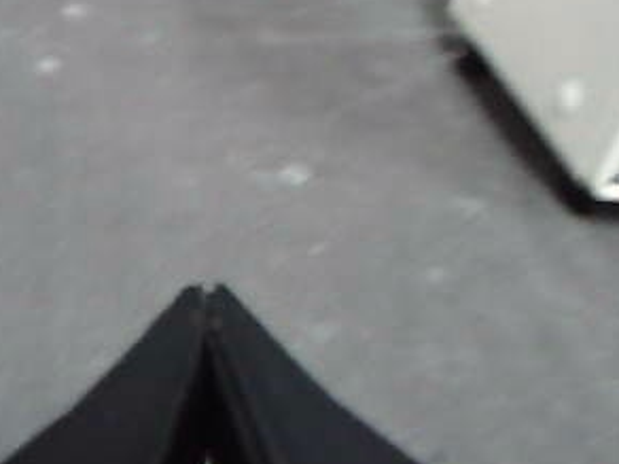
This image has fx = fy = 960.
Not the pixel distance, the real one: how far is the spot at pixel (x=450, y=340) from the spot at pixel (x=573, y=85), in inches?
About 6.6 inches
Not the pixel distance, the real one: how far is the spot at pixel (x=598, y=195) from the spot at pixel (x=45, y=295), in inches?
About 12.4 inches
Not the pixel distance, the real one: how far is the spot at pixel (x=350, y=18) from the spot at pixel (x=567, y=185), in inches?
About 8.0 inches
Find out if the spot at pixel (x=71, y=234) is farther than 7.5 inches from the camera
Yep
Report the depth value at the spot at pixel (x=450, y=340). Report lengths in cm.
About 42.1 centimeters
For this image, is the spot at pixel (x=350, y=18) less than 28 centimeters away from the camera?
Nope
